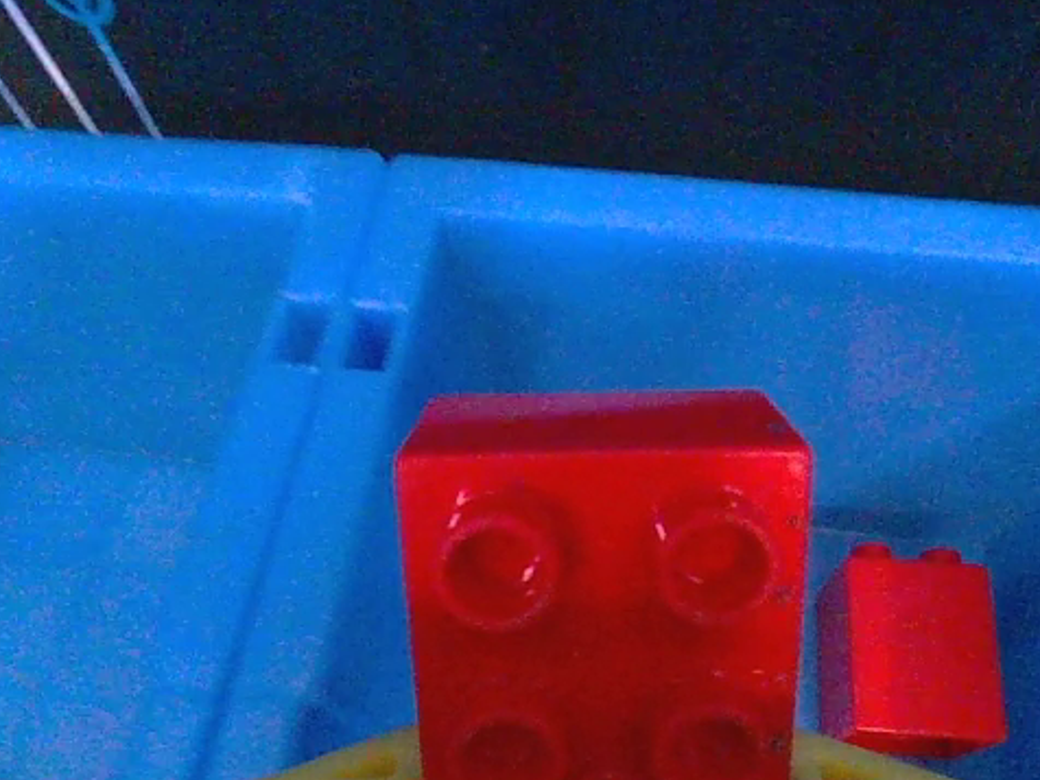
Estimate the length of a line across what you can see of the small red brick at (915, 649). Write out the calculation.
Actual size ≈ 3.8 cm
Opposite edges: (821, 651), (1000, 648)
Apparent size = √((1000 − 821)² + (651 − 648)²) = 179 px
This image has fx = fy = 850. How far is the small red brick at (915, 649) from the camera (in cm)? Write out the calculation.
Distance from the camera = focal length × actual size ÷ apparent size = 850 × 3.8 ÷ 179 = 18.0 cm
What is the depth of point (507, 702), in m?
0.07
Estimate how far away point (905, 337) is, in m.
0.15
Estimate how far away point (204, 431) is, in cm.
21.1
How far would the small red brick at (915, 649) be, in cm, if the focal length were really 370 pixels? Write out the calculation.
Distance from the camera = focal length × actual size ÷ apparent size = 370 × 3.8 ÷ 179 = 7.9 cm
